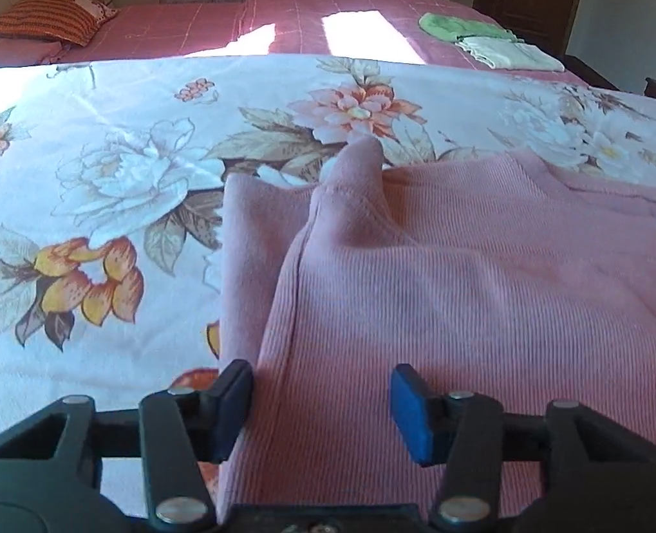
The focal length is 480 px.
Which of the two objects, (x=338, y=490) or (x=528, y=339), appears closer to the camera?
(x=338, y=490)

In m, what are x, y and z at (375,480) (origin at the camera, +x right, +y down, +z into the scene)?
(0.015, 0.065, 0.136)

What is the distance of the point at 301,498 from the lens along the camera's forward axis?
0.130 m

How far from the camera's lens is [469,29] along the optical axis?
133.0 cm

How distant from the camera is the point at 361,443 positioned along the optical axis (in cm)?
14.2

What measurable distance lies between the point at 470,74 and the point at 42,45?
137.3cm

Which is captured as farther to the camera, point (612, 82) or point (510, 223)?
point (612, 82)

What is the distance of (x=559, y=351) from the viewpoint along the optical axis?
6.17 inches

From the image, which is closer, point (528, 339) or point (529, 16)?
point (528, 339)

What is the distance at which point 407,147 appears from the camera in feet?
0.988

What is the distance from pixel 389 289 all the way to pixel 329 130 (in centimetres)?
16.4

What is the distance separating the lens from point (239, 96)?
33.5cm

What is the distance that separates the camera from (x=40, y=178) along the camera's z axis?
0.252 metres

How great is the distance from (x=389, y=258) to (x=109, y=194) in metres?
0.162

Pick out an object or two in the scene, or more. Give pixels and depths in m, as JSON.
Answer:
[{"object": "sleeve cuff", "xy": [356, 171], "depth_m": 0.227}]

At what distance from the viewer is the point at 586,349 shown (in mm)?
155

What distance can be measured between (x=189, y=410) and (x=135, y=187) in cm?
18.4

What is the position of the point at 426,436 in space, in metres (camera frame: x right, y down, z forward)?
(0.023, 0.040, 0.105)
